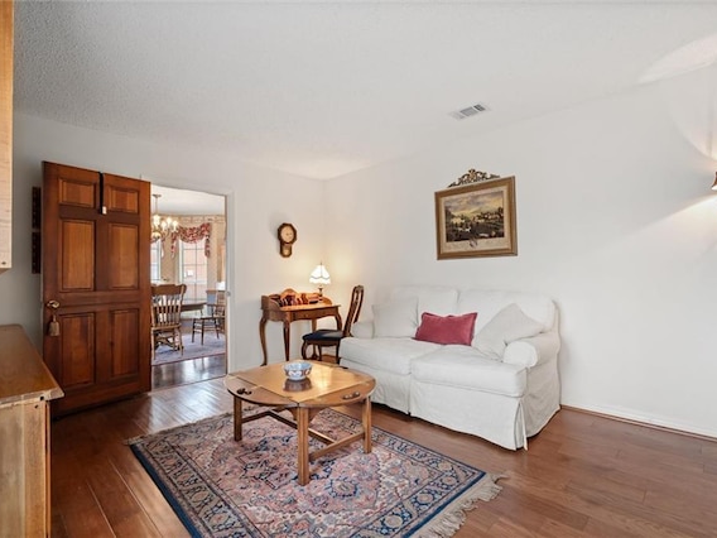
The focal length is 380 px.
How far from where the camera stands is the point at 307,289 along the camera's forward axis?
207 inches

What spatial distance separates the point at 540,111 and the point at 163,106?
316 centimetres

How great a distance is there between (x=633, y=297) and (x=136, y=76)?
396cm

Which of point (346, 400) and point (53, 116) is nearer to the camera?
point (346, 400)

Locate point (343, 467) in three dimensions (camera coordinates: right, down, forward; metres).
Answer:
(-0.08, 1.15, 2.19)

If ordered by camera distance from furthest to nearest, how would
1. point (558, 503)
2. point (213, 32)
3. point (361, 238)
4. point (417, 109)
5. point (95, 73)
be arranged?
point (361, 238) > point (417, 109) > point (95, 73) > point (213, 32) > point (558, 503)

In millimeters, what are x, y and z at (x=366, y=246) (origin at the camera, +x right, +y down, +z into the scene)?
(112, -288, 4874)

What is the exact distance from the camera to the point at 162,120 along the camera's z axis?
3.39 m

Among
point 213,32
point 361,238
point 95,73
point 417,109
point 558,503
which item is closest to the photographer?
point 558,503

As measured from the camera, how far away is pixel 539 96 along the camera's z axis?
9.57 feet

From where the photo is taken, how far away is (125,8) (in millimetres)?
1964

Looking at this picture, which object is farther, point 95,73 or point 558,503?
point 95,73

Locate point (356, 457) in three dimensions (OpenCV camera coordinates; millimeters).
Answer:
(-9, 1153, 2300)

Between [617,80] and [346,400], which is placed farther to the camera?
[617,80]

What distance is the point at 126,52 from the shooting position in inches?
92.6

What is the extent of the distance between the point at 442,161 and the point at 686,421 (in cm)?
303

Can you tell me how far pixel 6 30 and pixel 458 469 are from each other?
105 inches

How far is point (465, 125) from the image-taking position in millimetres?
3501

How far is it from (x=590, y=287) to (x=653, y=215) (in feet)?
2.27

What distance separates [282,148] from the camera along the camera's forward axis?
13.6 ft

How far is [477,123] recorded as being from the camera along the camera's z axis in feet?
11.3

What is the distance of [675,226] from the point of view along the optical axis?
2629 millimetres

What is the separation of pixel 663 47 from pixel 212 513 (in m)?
3.67
